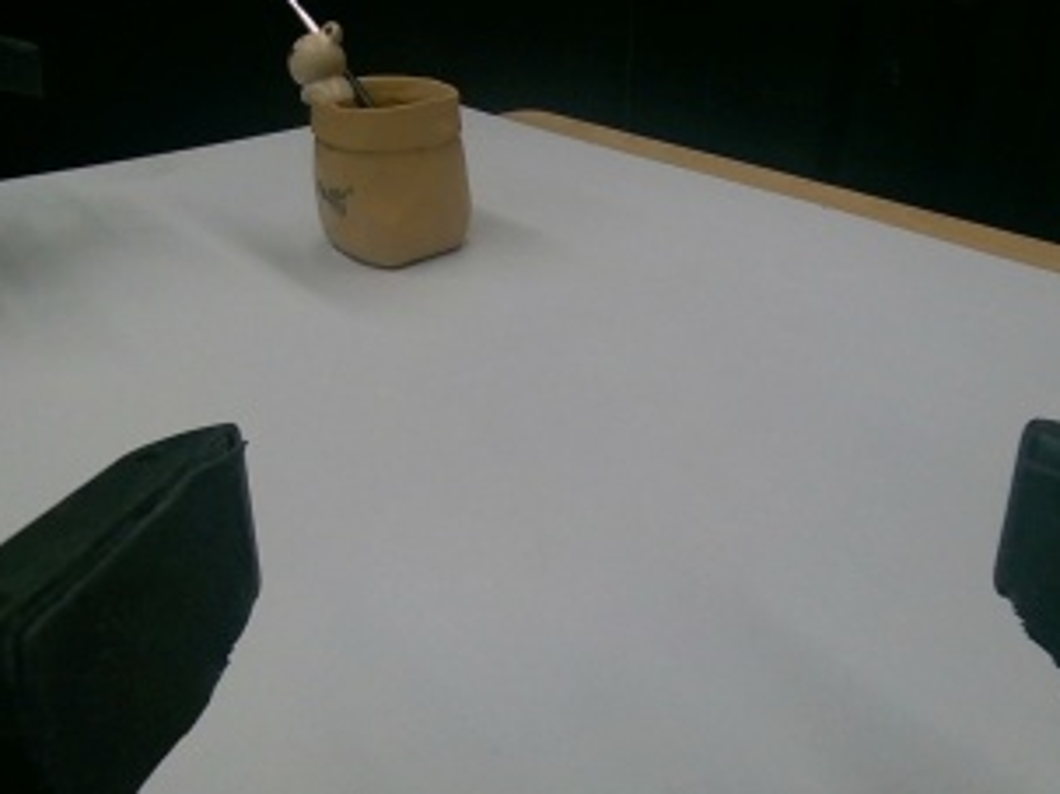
Prompt: The cup at column 390, row 145 — how wide is it in reality?
A) 11.6 cm
B) 7.4 cm
Response: B

